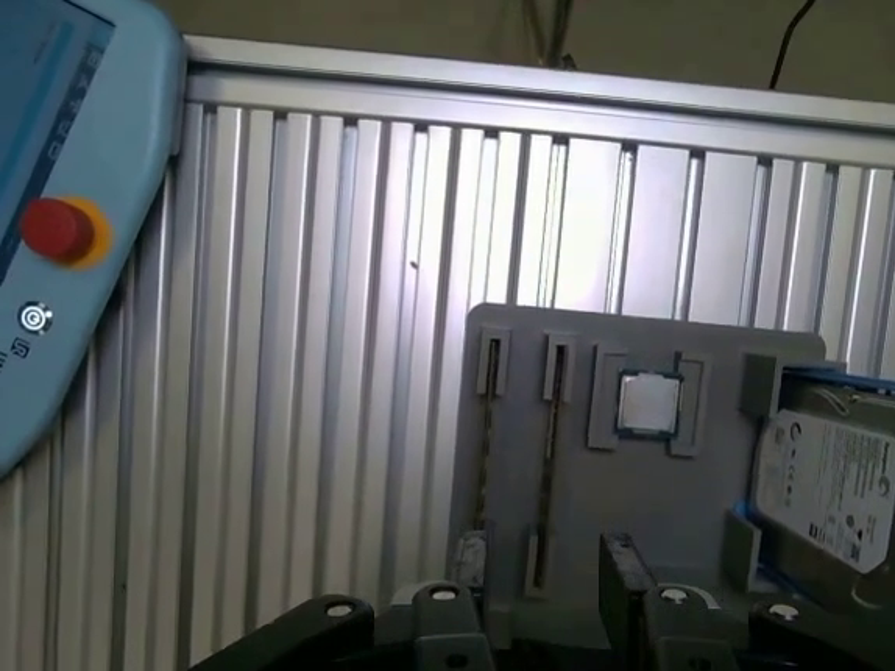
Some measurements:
* **distance from camera to the ram:** 35.1 centimetres
* **distance camera to the grey holder tray:** 35.7 centimetres
* **width of the processor:** 3.3 centimetres
* **the table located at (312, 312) vs the hard drive nearer:** the hard drive
